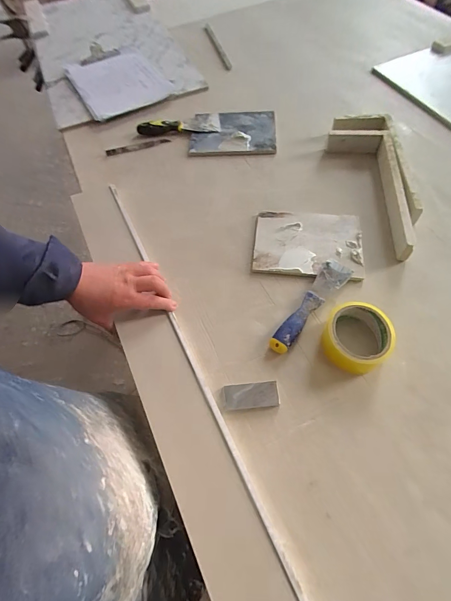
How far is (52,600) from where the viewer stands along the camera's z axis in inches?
8.46

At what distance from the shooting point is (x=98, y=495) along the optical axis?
11.47 inches

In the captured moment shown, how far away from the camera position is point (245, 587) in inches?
14.08

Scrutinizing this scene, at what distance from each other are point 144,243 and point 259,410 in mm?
375

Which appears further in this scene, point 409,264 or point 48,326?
point 48,326

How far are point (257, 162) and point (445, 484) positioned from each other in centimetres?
64.4

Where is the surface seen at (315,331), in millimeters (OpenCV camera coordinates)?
(139, 49, 513)

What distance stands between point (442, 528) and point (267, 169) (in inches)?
25.65

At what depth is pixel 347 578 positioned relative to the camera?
0.37m

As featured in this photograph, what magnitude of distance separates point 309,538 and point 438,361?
304 millimetres

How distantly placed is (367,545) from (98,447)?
1.084 feet

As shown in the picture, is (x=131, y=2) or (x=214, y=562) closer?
(x=214, y=562)

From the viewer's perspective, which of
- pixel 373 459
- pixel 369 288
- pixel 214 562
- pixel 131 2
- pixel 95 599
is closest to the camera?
pixel 95 599

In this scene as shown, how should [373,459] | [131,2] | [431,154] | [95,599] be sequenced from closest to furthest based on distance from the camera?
[95,599]
[373,459]
[431,154]
[131,2]

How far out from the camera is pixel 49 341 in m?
1.56

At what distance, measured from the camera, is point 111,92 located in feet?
3.09

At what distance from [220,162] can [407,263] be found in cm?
43.7

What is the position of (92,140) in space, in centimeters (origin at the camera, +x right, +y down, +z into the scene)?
(-32.6, -39.2, 81.5)

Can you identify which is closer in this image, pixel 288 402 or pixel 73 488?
pixel 73 488

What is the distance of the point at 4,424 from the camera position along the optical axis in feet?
0.71

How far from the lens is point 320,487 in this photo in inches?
16.33

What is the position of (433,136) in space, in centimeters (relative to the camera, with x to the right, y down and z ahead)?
(43.4, -34.2, 69.1)

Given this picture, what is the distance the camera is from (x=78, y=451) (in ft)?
0.97
